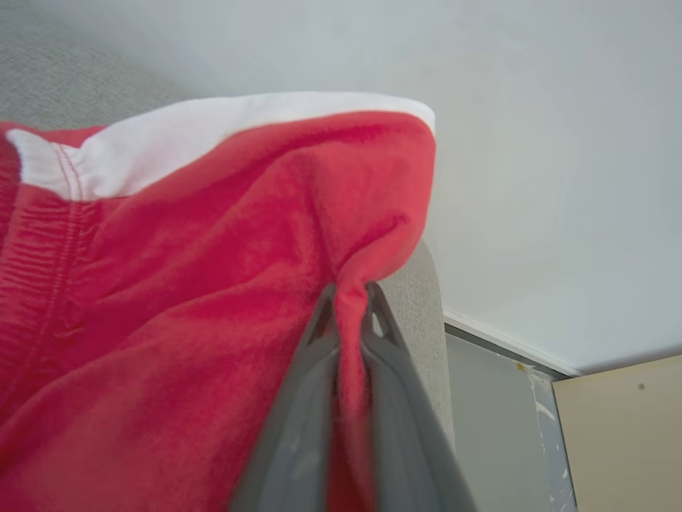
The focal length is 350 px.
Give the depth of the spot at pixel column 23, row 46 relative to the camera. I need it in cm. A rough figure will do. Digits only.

19

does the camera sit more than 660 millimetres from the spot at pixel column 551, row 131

No.

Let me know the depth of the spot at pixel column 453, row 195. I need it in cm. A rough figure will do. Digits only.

43

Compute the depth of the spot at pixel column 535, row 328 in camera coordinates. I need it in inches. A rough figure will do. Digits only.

25

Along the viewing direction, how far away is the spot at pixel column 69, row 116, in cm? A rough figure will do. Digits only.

18

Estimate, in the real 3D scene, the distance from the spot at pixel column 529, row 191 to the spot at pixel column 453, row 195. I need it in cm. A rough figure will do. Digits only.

9

